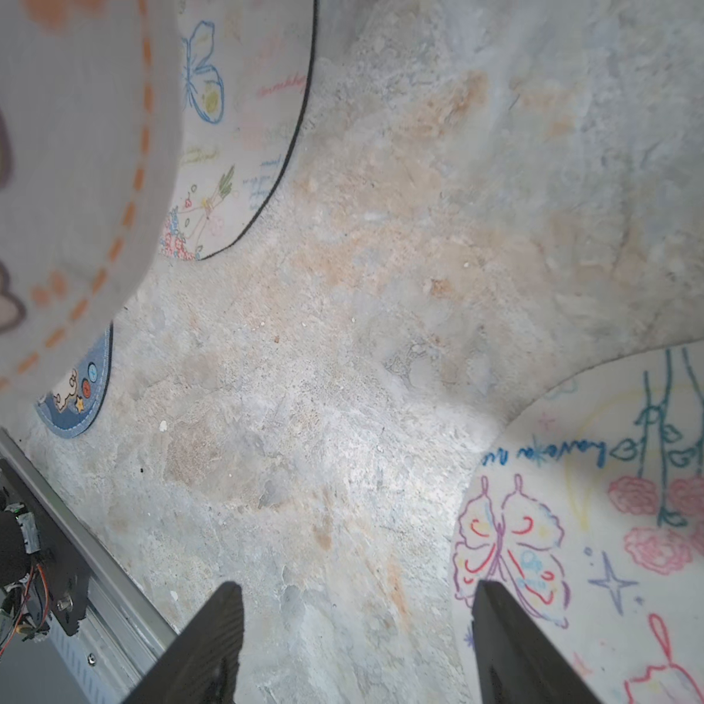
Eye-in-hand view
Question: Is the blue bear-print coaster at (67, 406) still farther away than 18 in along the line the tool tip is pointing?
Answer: No

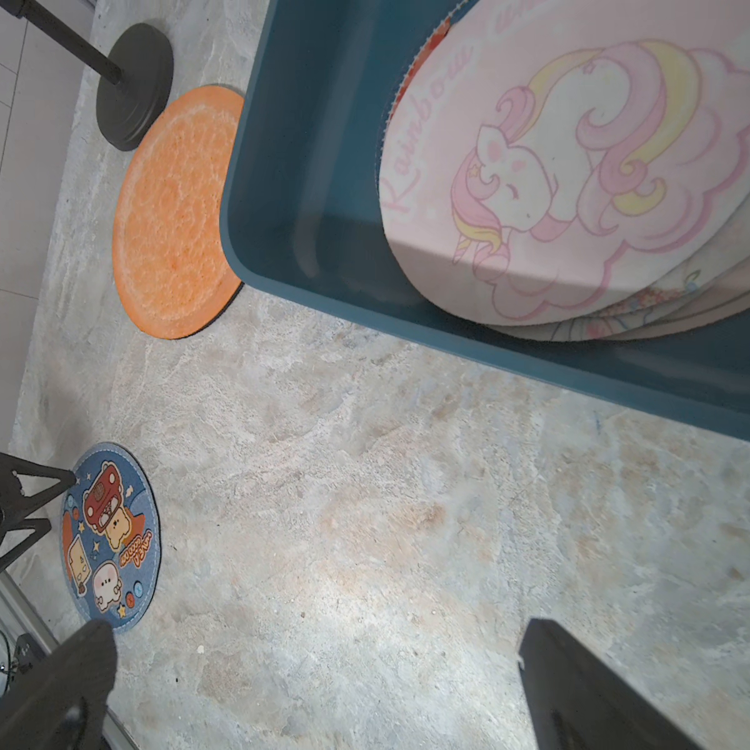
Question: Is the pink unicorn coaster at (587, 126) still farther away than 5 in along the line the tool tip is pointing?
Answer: Yes

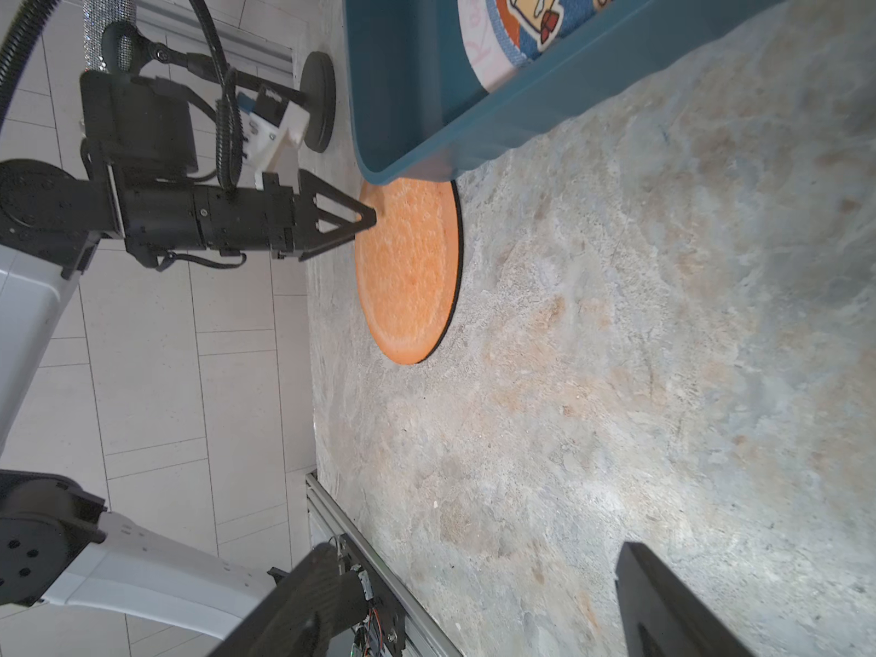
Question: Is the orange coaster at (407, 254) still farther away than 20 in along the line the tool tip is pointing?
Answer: No

